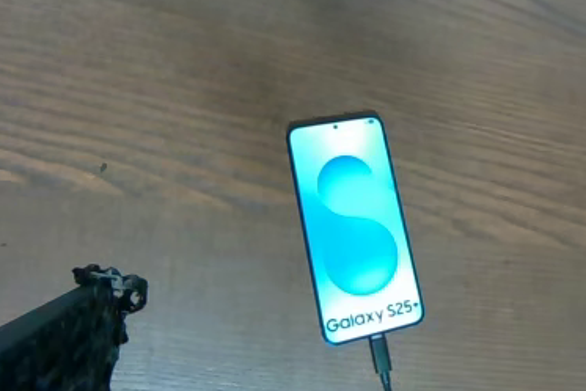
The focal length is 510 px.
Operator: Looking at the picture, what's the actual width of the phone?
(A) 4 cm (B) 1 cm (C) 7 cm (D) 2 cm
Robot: C
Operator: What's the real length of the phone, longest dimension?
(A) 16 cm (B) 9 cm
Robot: A
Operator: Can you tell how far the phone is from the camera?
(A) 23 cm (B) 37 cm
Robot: B
